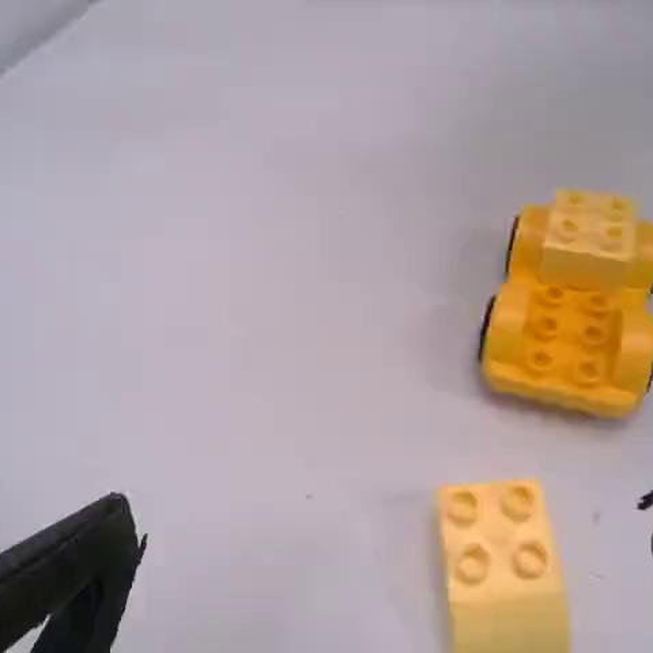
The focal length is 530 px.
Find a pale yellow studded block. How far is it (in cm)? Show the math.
Location: (505, 581)
Opposite edges: (446, 575), (560, 564)
Apparent size = √((560 - 446)² + (575 - 564)²) = 115 px
Real size ≈ 3.1 cm
Depth = focal length × real size / apparent size = 530 × 3.1 / 115 = 14.3 cm
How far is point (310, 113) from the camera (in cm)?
34.2
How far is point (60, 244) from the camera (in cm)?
27.8
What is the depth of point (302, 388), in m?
0.21
